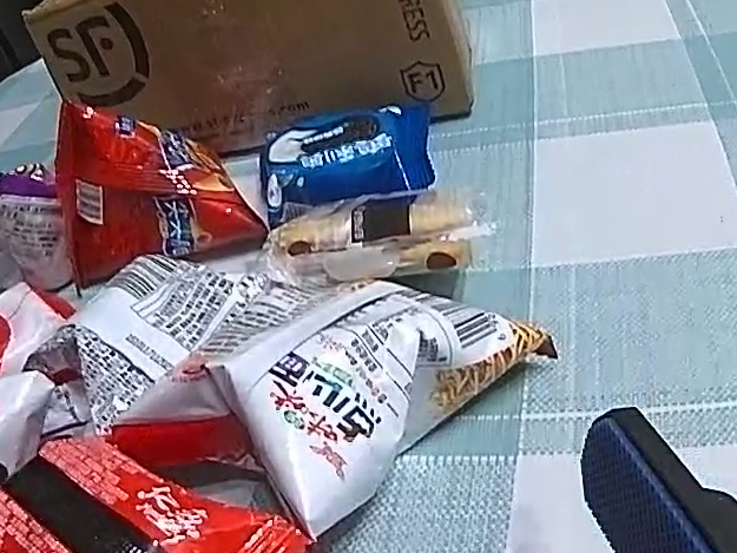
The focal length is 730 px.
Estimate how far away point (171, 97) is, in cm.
38.7
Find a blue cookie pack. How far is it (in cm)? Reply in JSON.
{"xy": [347, 153], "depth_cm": 31.2}
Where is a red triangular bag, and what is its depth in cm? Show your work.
Location: (146, 189)
Opposite edges: (59, 197), (214, 158)
Apparent size = √((214 − 59)² + (197 − 158)²) = 160 px
Real size ≈ 7.5 cm
Depth = focal length × real size ÷ apparent size = 730 × 7.5 ÷ 160 = 34.2 cm
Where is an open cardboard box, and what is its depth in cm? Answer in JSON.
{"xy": [276, 24], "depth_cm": 34.4}
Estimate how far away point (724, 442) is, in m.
0.176
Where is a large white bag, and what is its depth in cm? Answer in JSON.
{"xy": [347, 401], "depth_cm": 18.2}
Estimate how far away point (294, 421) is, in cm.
17.6
